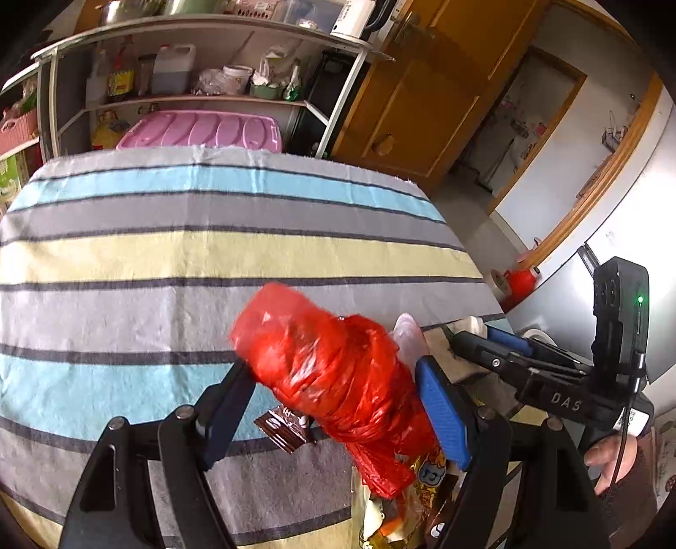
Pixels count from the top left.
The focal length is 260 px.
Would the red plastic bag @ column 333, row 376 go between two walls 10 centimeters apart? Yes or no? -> Yes.
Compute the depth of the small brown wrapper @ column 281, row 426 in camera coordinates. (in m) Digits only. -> 0.121
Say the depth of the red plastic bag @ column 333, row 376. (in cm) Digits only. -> 8.7
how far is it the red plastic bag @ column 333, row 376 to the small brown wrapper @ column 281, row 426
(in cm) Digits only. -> 6.1
